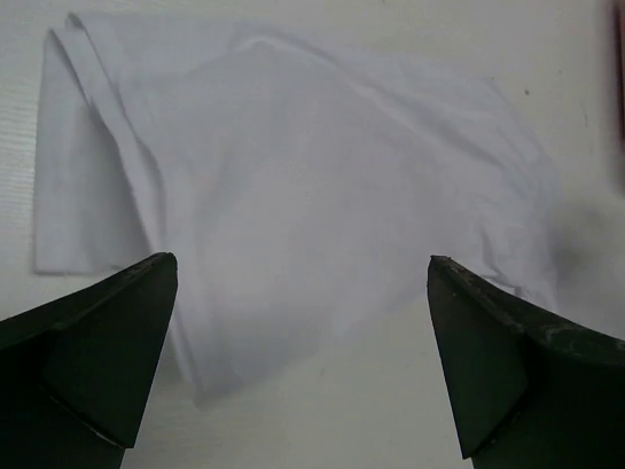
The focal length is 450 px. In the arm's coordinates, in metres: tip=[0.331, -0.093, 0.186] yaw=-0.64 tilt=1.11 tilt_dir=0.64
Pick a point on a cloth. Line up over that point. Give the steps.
Cloth: at (303, 169)
Going straight down, the gripper lands at: (175, 272)
Error right in the picture ≈ 0.094 m
Error up in the picture ≈ 0.081 m
Picture right, in the arm's axes = (cos(yaw), sin(yaw)) = (cos(-0.64), sin(-0.64)) = (0.802, -0.597)
Picture up, in the arm's axes = (-sin(yaw), cos(yaw)) = (0.597, 0.802)
Move = error right * picture right + error up * picture up = 0.094 * (0.802, -0.597) + 0.081 * (0.597, 0.802) = (0.124, 0.009) m
Target = tip + move = (0.331, -0.093) + (0.124, 0.009) = (0.455, -0.084) m
Distance to move = sqrt(0.124^2 + 0.009^2) = 0.124 m
Lined up already (within 0.02 m)? 0.124 >= 0.02, so no
